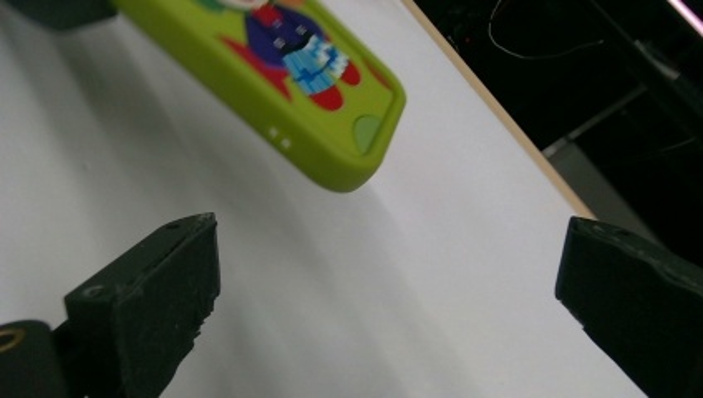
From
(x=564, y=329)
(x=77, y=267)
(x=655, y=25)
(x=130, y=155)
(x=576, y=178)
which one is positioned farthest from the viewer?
(x=576, y=178)

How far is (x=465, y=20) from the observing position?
55.74 inches

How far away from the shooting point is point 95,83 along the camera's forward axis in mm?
161

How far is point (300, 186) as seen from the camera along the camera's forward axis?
0.635ft

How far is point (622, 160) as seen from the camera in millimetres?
1319

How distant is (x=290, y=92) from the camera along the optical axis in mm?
104

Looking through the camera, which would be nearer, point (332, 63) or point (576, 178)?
point (332, 63)

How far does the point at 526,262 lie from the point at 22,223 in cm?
28.9

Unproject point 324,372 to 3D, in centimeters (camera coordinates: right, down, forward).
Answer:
(-1.1, 7.2, 14.9)

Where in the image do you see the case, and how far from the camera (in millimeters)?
[332, 106], 113 millimeters

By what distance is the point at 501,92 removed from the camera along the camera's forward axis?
1365mm

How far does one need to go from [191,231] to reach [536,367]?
22.4 centimetres

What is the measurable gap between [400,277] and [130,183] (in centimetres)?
13.7

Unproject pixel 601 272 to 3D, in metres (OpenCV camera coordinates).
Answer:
(0.054, 0.016, 0.078)

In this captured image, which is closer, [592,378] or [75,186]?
[75,186]

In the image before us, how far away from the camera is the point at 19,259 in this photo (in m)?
0.116

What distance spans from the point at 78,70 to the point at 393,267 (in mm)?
178

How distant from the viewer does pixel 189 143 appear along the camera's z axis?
17.1 centimetres
